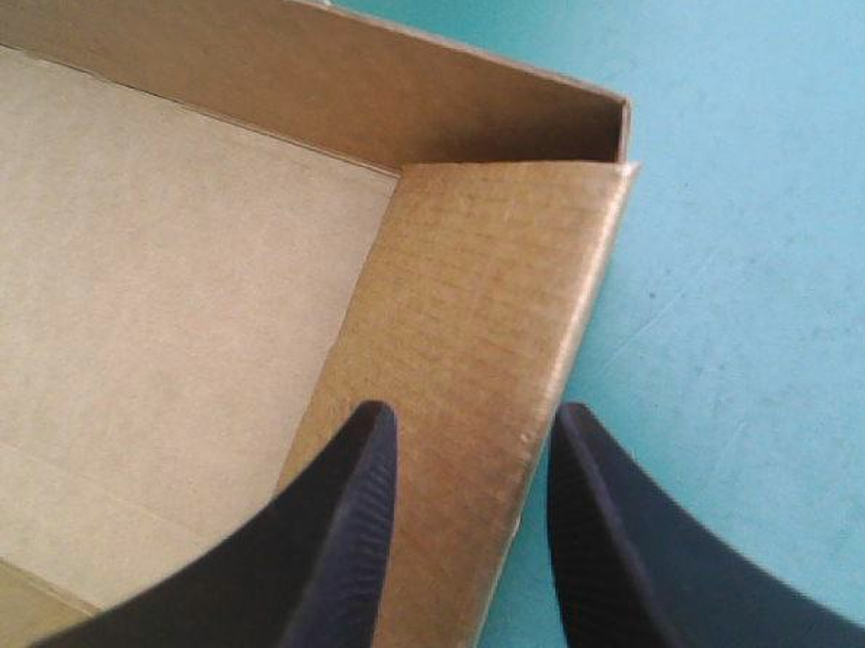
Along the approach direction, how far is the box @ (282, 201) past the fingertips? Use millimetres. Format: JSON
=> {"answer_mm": 153}
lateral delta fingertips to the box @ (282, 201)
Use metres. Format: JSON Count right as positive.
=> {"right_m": -0.068}
